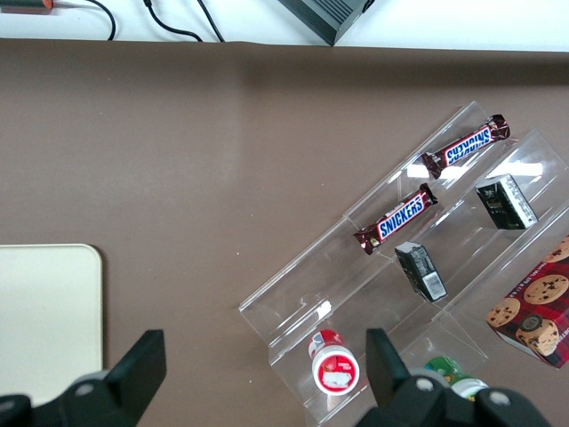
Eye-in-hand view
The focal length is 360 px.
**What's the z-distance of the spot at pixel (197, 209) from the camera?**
It's 593 mm away.

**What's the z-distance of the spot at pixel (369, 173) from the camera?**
It's 607 mm away.

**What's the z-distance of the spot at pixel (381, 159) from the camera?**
It's 609 mm away.

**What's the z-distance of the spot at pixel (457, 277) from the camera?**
It's 588 mm away.

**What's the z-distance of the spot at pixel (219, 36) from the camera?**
It's 607 mm away.

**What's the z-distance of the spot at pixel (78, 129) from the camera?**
It's 591 mm away.

